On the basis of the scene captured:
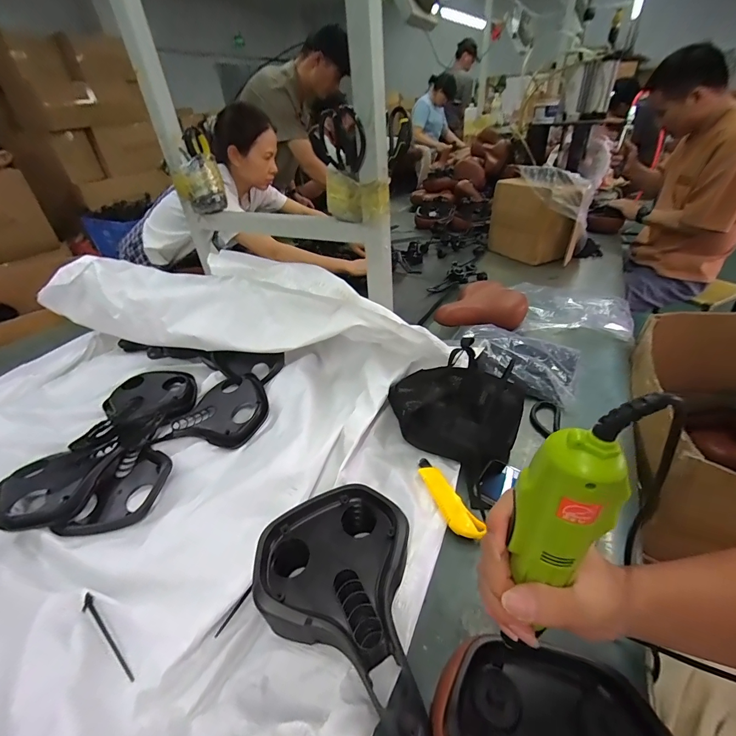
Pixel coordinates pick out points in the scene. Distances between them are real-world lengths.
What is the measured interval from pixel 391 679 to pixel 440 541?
16.1cm

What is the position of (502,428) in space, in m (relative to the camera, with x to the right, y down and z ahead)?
(0.221, 0.100, 0.592)

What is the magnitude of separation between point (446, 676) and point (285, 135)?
6.135 feet

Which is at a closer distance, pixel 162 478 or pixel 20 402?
pixel 162 478

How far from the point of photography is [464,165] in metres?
2.058

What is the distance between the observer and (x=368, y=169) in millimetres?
670

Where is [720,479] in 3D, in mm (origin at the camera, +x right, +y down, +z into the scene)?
(458, 145, 467)

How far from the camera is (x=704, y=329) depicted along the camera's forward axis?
824 millimetres

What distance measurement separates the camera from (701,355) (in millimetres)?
848

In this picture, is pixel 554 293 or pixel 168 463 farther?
pixel 554 293

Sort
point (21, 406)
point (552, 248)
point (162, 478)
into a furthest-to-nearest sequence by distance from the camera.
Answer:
point (552, 248)
point (21, 406)
point (162, 478)

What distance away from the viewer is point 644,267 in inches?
55.80

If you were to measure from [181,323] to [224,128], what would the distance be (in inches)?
28.07

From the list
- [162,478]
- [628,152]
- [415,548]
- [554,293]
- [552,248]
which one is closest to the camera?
[415,548]

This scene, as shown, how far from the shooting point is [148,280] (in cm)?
87.9

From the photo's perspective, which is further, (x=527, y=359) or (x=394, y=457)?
(x=527, y=359)

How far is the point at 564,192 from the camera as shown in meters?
1.124

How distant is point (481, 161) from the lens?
2.003 meters

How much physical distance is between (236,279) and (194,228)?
1.060 feet

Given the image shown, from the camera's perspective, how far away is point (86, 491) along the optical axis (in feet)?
1.781

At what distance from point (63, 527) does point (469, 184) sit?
201.1 cm

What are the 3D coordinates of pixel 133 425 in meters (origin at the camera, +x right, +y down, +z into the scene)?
(-0.412, 0.101, 0.633)

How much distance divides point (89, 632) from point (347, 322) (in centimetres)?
54.6
